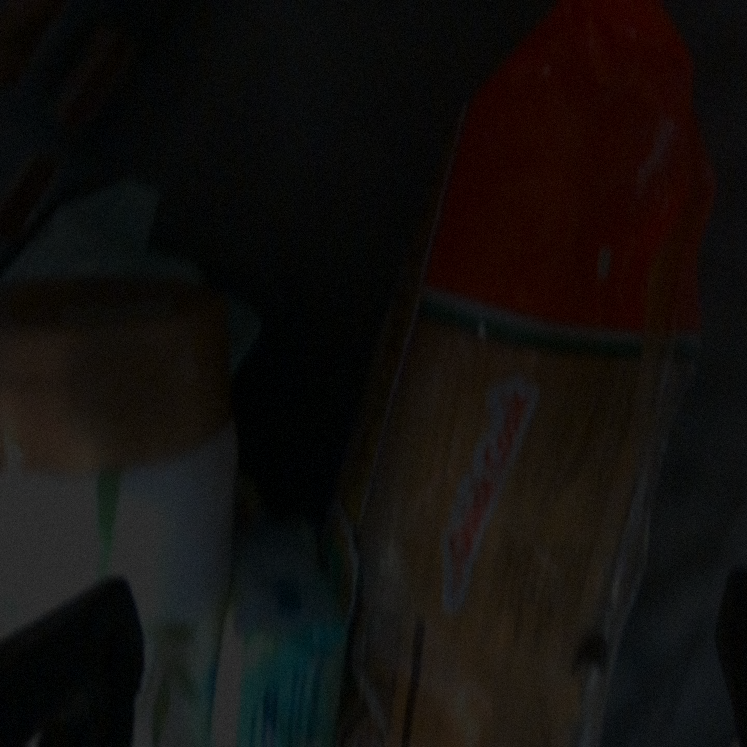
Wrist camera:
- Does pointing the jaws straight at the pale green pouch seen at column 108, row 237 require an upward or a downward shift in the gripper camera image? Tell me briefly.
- Go up.
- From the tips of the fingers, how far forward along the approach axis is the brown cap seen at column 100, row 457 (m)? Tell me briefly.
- Around 0.03 meters to go.
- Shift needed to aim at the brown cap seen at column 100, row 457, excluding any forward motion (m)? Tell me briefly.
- Translate 0.06 meters to the left and 0.01 meters up.
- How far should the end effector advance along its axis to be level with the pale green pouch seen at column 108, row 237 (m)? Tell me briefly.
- Around 0.11 meters to go.
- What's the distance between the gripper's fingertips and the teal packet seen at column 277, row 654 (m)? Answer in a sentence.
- The fingertips are 0.05 meters from the teal packet seen at column 277, row 654.
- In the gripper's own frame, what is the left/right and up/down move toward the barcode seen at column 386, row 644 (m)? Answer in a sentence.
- Move the gripper 0.01 meters to the left and 0.04 meters down.
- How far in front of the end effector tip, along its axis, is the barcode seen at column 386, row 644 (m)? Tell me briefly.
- It's 0.03 meters.
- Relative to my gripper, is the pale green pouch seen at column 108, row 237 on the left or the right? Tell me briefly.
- Going by the photo, left.
